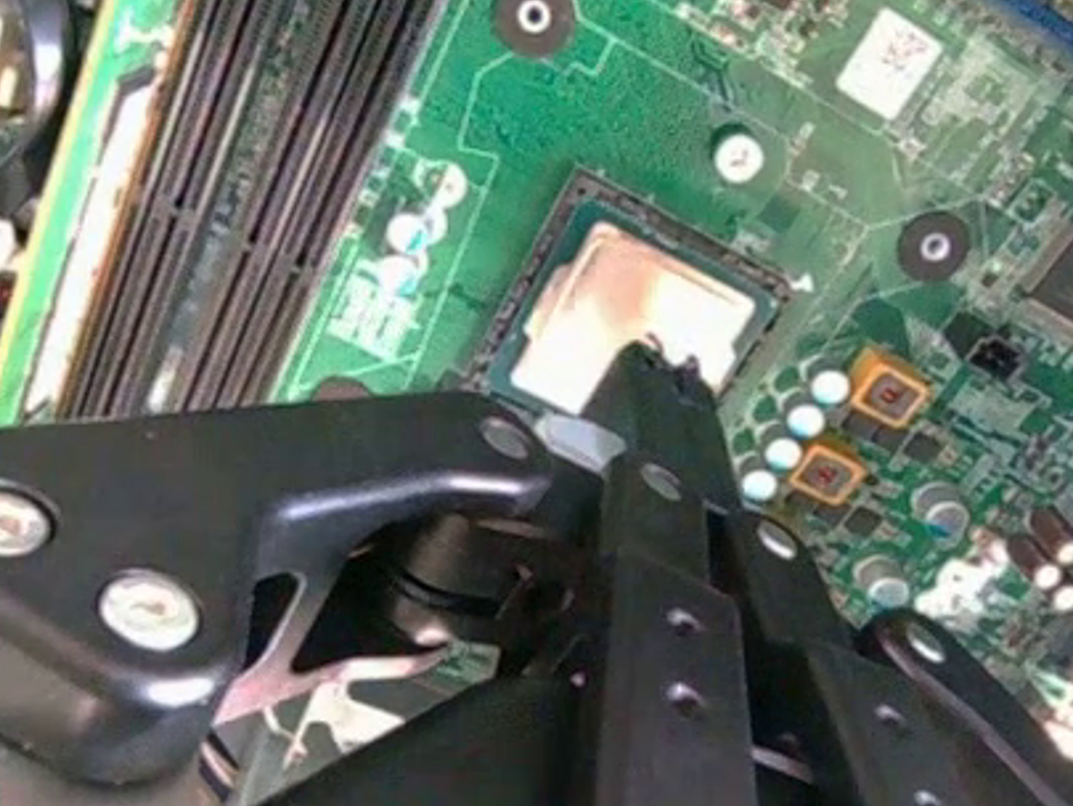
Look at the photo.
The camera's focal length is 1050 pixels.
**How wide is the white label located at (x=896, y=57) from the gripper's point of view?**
approximately 11 millimeters

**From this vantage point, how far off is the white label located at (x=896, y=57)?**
approximately 160 millimeters

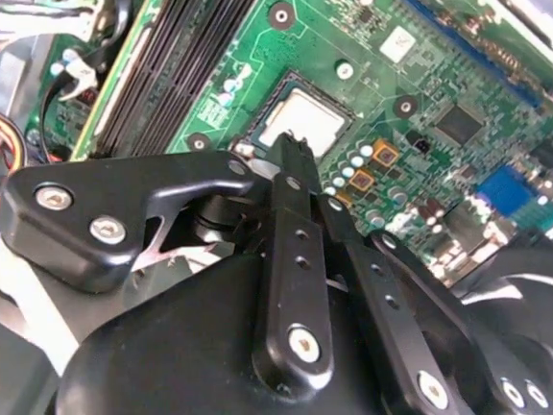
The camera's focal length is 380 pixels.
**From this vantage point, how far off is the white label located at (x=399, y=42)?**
approximately 173 millimeters

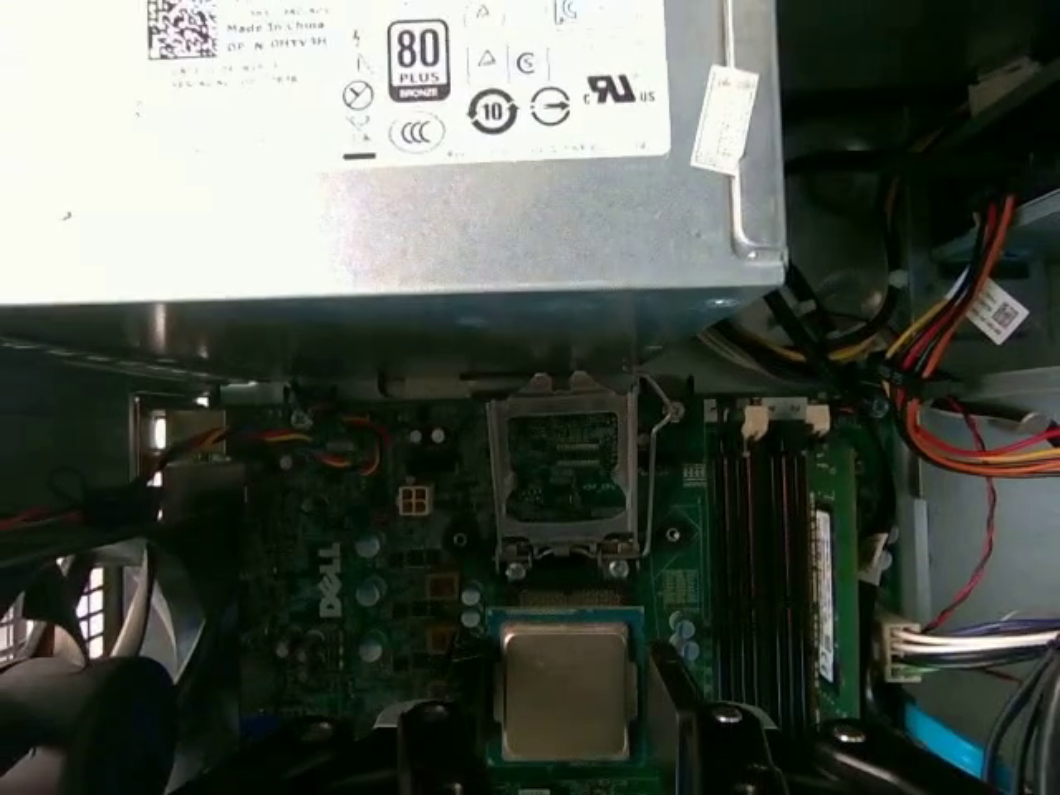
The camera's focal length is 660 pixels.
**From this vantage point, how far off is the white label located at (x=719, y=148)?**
approximately 93 millimeters

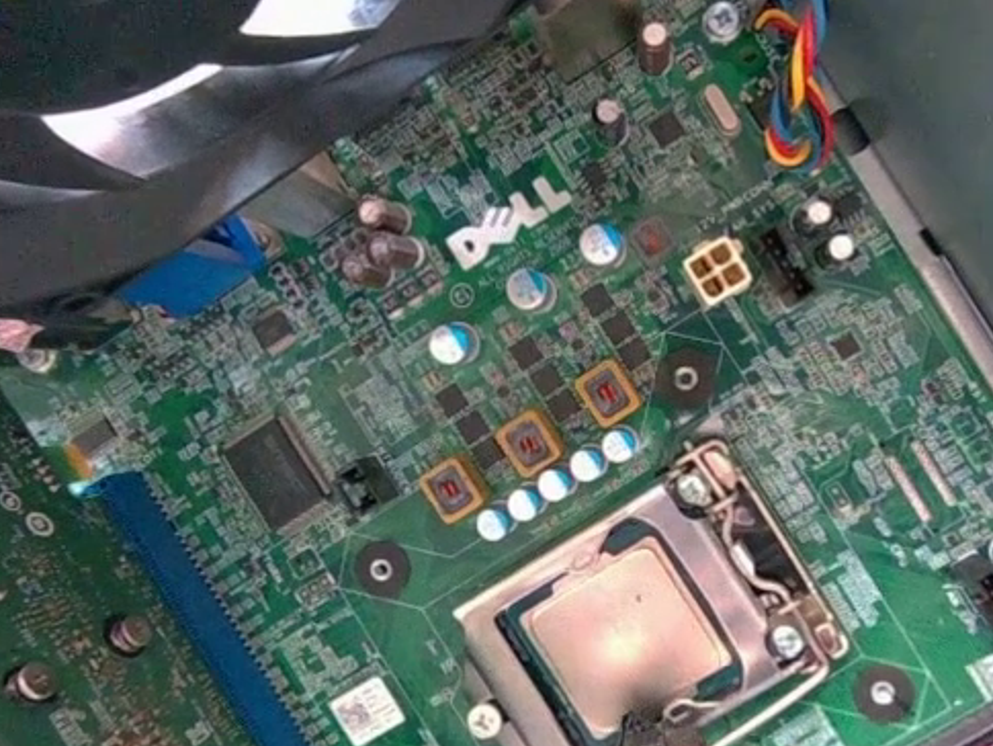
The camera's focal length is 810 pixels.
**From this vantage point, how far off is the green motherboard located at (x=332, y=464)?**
approximately 172 millimeters

